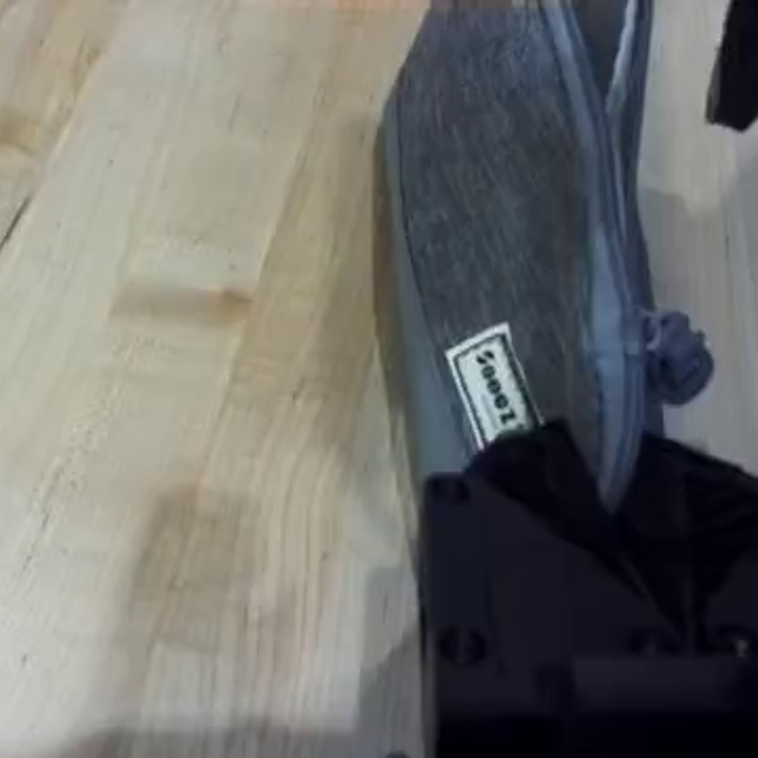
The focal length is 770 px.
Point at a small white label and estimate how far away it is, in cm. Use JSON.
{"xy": [487, 369], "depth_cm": 21.9}
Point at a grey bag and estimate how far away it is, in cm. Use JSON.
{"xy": [540, 344], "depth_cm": 21.2}
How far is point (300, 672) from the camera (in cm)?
21.6
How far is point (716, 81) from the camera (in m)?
0.206
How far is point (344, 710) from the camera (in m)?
0.212
